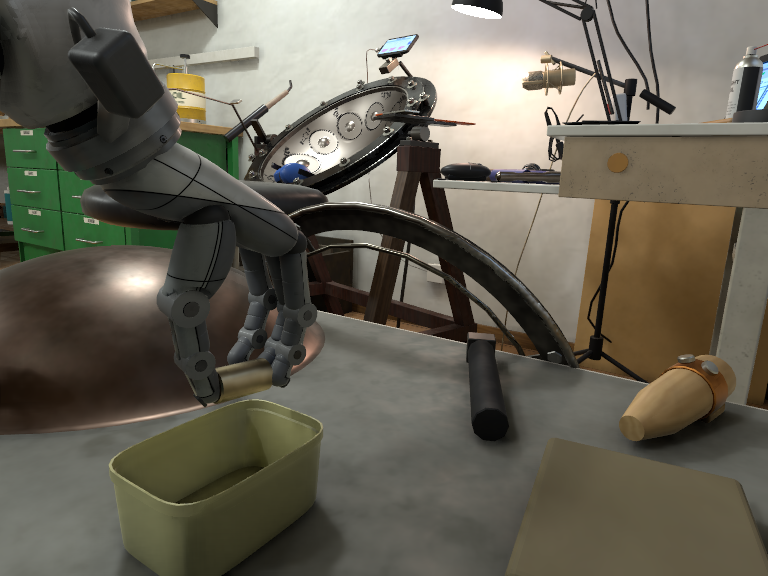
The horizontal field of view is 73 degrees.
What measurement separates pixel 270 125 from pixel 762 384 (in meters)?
2.322

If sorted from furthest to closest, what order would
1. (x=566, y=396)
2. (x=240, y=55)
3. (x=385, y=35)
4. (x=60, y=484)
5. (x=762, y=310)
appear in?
(x=240, y=55) > (x=385, y=35) > (x=762, y=310) > (x=566, y=396) > (x=60, y=484)

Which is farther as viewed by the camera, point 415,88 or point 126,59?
point 415,88

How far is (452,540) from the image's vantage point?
0.347 metres

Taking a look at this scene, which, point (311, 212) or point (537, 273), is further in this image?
point (537, 273)

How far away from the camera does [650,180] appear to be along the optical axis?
2.721 ft

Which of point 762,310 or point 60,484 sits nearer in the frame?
point 60,484

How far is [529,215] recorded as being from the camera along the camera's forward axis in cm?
201.0

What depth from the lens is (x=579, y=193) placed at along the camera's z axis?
89.0cm

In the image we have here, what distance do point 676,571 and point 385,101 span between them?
1.675 meters

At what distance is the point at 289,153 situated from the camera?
6.011ft

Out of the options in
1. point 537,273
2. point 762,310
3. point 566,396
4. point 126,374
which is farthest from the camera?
point 537,273

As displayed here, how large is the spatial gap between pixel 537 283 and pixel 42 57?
1.969 meters

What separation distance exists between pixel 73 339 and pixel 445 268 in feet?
3.794

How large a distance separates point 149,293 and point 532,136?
1.694m

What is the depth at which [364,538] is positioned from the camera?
346 mm

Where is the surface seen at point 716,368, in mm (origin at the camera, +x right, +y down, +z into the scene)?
(334, 81, 525)

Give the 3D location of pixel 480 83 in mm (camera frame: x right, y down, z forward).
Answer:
(376, -796, 2033)

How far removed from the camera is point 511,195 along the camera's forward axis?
2.035 m

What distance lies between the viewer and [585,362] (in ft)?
6.243

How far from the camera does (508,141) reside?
200.9 centimetres

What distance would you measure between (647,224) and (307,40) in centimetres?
170.7

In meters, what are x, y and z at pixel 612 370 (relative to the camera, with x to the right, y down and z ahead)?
(0.812, 0.293, 1.855)
